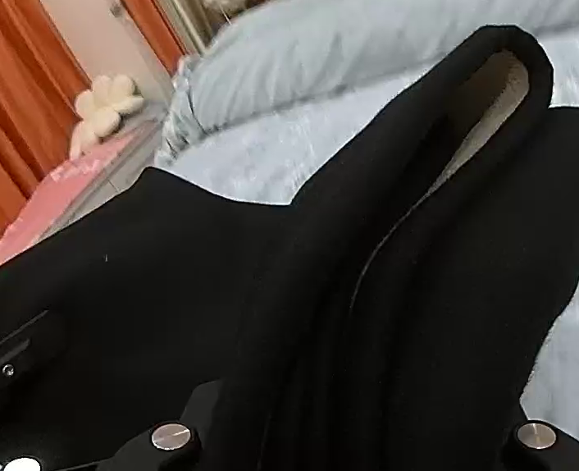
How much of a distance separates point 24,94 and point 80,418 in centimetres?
259.9

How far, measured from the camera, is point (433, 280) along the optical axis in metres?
0.085

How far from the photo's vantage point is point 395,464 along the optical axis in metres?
0.077

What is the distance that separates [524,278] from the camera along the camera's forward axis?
8.1 centimetres

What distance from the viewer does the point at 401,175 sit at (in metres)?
0.089

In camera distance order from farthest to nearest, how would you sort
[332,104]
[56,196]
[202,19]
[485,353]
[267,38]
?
[202,19] → [56,196] → [267,38] → [332,104] → [485,353]

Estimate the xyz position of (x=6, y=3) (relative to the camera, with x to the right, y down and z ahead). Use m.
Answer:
(-1.528, -1.175, 2.179)

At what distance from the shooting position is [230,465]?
7.5 centimetres

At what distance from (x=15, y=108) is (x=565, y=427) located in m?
2.641

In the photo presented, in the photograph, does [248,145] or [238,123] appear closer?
[248,145]

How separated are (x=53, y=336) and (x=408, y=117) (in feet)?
0.586

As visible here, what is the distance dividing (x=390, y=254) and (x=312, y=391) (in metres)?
0.027

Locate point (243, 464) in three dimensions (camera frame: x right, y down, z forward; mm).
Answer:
(-8, 36, 76)

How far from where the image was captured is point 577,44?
687mm

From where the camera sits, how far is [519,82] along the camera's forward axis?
9.7 cm

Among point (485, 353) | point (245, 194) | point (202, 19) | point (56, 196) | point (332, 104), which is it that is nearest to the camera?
point (485, 353)

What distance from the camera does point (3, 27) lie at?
2.178 meters

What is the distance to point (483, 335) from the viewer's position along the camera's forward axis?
0.080m

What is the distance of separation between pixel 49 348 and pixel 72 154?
253.9 cm

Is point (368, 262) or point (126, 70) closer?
point (368, 262)

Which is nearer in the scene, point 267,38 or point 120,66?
point 267,38

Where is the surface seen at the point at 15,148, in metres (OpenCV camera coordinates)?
(-1.386, -0.415, 2.261)
